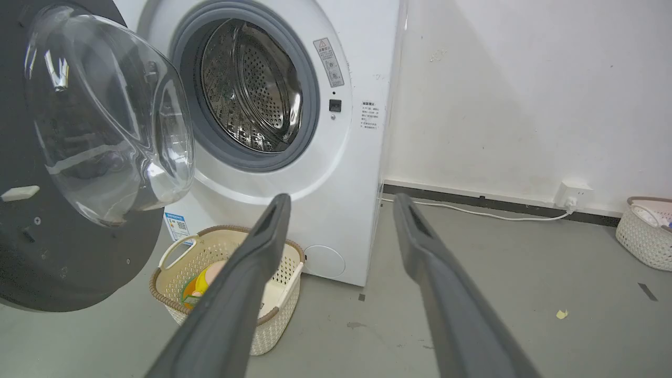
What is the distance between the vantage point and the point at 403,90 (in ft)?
3.014

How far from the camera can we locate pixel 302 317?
2.047ft

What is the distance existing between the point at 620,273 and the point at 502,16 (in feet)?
2.846

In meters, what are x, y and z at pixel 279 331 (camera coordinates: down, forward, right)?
(0.306, 0.537, -0.116)

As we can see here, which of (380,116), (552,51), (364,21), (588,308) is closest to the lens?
(364,21)

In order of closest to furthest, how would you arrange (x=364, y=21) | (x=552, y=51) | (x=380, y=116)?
(x=364, y=21) → (x=380, y=116) → (x=552, y=51)

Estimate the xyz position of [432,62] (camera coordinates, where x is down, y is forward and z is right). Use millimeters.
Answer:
(-414, 857, 330)

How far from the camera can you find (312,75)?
46.4cm

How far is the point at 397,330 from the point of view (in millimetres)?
602

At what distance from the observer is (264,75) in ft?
2.591

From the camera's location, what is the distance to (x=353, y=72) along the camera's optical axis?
42.6cm

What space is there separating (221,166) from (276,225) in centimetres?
59.1

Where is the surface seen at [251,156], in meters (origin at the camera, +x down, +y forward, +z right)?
(-0.071, 0.611, -0.198)

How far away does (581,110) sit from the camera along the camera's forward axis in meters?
0.805

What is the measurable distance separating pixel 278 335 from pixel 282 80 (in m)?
0.723

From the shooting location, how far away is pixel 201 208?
68.8 cm

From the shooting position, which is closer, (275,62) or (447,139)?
(275,62)

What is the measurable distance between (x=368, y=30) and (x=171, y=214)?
70.1 centimetres

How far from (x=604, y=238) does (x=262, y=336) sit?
1.183m

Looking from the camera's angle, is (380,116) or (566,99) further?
(566,99)

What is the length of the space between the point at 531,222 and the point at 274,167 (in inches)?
38.92

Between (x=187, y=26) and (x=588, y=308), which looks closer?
(x=187, y=26)

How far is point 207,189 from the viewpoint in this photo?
2.121 ft
